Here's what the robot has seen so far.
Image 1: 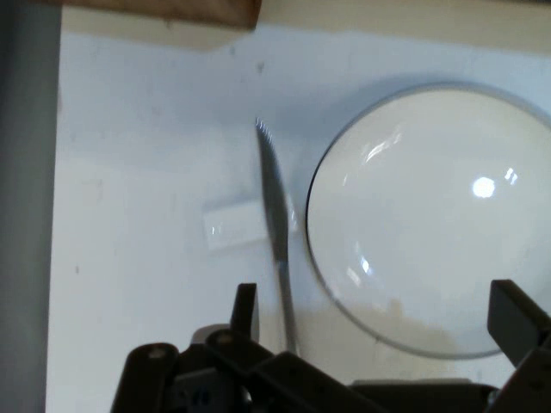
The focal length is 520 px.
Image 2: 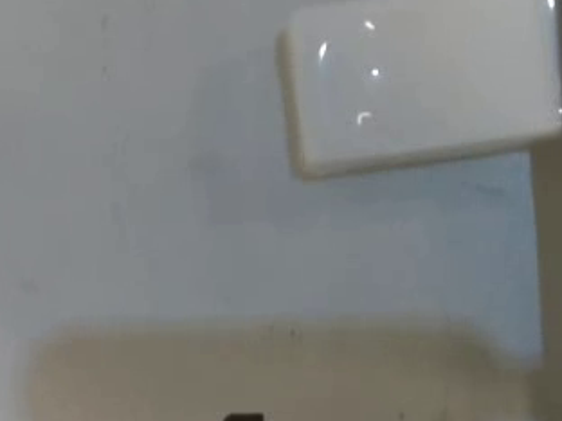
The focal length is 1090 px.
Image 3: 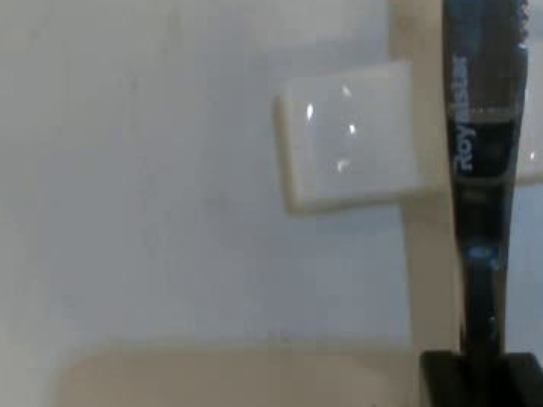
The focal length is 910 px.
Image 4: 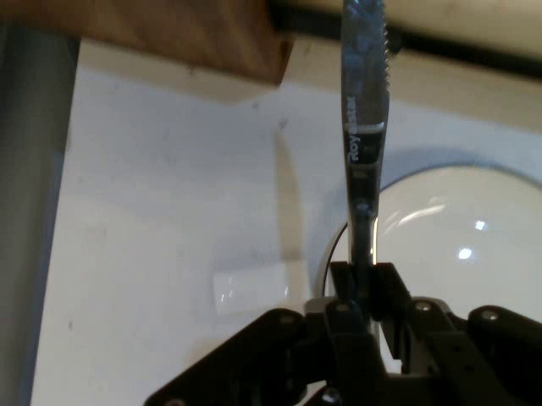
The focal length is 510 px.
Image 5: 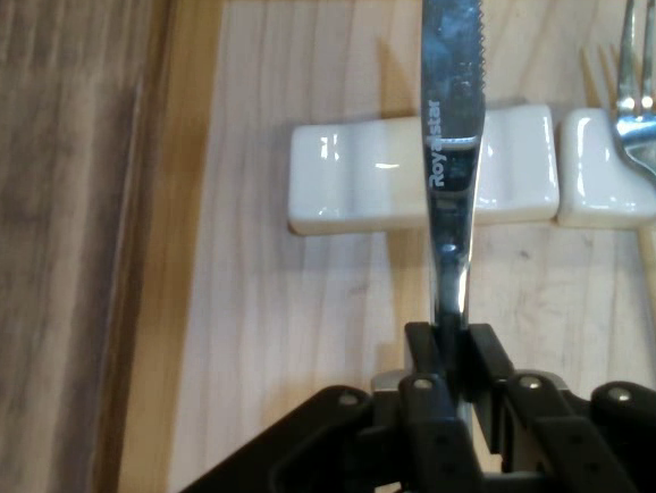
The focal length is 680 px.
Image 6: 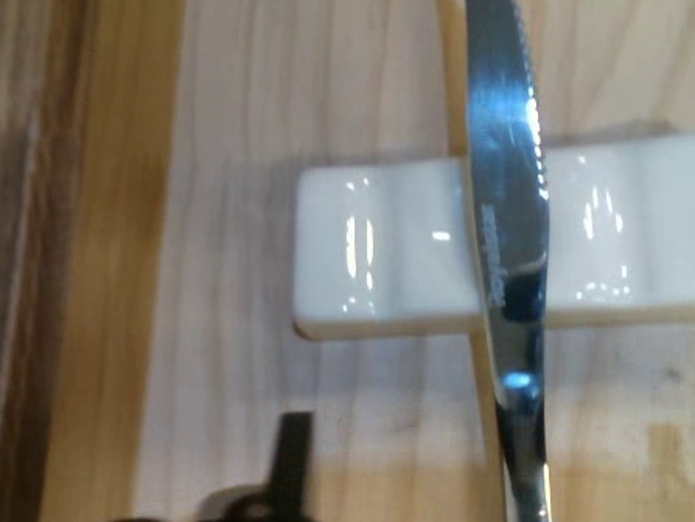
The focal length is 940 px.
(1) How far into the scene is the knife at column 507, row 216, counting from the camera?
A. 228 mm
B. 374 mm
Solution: A. 228 mm
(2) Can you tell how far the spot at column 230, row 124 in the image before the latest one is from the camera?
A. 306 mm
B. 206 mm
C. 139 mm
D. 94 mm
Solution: A. 306 mm
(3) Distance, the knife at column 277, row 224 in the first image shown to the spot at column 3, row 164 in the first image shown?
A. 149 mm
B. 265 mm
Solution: B. 265 mm
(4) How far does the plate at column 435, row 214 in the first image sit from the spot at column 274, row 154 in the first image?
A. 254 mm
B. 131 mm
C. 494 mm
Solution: B. 131 mm
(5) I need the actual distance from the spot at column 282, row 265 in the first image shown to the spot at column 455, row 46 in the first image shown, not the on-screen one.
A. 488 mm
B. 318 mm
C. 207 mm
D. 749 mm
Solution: C. 207 mm
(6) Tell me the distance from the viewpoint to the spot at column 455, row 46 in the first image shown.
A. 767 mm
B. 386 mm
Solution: B. 386 mm
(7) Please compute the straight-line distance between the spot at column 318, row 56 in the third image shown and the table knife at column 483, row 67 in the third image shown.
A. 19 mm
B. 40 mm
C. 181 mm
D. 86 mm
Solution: D. 86 mm
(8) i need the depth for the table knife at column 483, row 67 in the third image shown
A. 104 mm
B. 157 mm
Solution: B. 157 mm
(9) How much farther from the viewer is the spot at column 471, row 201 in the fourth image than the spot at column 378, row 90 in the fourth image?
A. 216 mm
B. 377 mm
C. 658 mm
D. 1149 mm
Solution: A. 216 mm
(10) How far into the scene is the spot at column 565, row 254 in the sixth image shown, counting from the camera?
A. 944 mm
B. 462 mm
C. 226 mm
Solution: C. 226 mm
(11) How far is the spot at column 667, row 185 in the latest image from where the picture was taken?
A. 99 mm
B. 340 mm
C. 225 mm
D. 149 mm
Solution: C. 225 mm
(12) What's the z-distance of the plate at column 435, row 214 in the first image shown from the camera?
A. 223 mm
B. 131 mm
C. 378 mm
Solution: C. 378 mm
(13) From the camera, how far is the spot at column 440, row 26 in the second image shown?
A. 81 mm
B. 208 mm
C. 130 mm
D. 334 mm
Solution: B. 208 mm
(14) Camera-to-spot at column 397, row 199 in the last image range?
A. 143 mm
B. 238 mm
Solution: B. 238 mm
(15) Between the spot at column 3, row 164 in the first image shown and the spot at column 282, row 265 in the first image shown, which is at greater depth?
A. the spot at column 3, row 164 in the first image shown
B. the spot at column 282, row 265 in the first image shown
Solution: A. the spot at column 3, row 164 in the first image shown
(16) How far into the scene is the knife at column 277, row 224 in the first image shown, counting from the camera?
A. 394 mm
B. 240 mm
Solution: A. 394 mm
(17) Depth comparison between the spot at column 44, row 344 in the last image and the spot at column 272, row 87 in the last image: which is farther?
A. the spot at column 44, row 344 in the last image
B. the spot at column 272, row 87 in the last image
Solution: B. the spot at column 272, row 87 in the last image
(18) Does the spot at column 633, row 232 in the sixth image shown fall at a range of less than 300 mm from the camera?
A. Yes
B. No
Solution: A. Yes
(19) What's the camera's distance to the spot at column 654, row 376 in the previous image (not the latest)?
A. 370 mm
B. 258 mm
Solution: B. 258 mm
